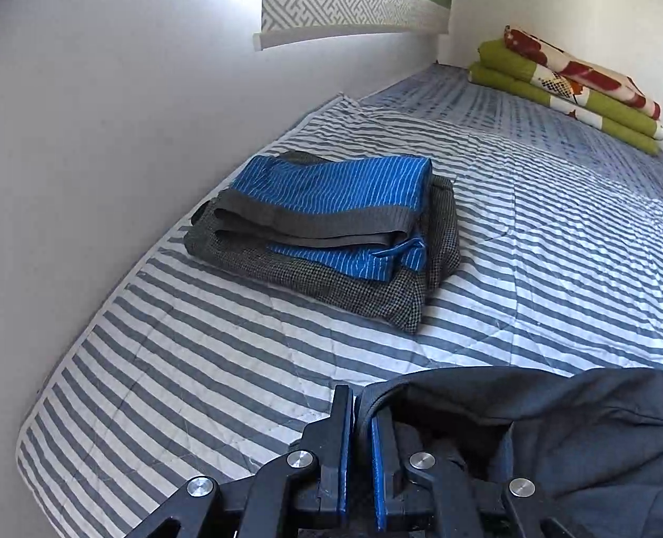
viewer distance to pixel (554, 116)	94 centimetres
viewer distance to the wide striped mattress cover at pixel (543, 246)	36 centimetres
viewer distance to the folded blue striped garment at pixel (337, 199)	33 centimetres
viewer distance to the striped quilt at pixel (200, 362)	27 centimetres
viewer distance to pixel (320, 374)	26 centimetres
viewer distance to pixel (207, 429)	23 centimetres
